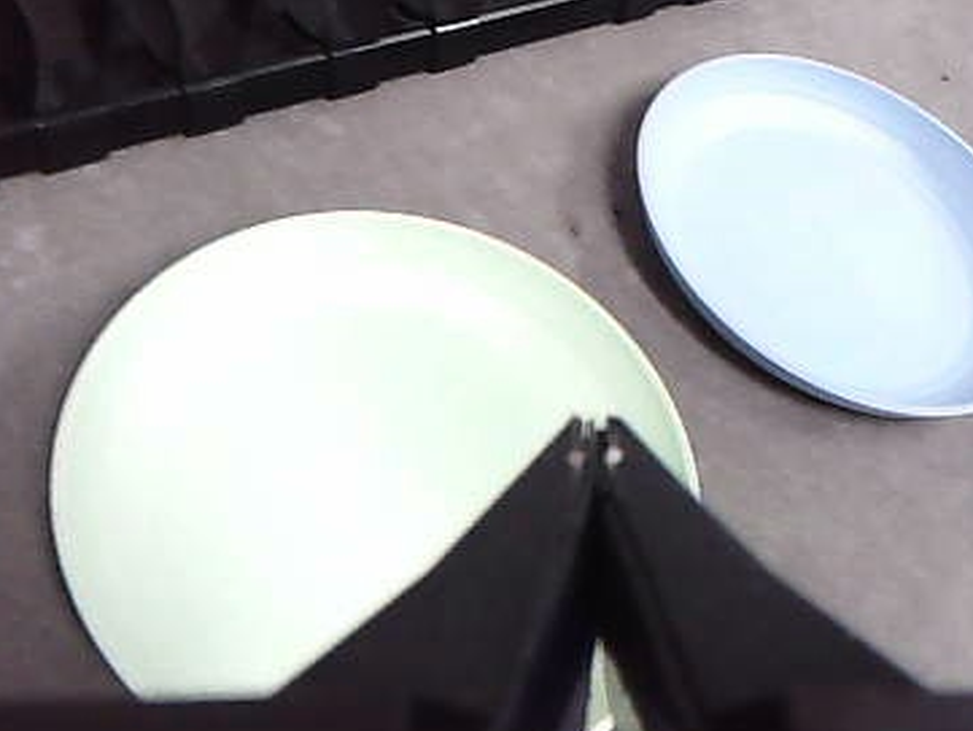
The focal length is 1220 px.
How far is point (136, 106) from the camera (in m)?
0.443
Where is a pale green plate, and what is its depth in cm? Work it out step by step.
Location: (314, 400)
Edge pixels: (57, 555), (590, 301)
Apparent span = sqrt((590 - 57)^2 + (555 - 301)^2) = 590 px
Real span ≈ 19.1 cm
Depth = focal length * real span / apparent span = 1220 * 19.1 / 590 = 39.5 cm
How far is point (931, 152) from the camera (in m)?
0.607
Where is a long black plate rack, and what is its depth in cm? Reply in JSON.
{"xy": [68, 33], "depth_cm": 44.7}
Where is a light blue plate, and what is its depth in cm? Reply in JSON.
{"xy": [839, 236], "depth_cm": 55.7}
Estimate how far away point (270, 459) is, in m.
0.391
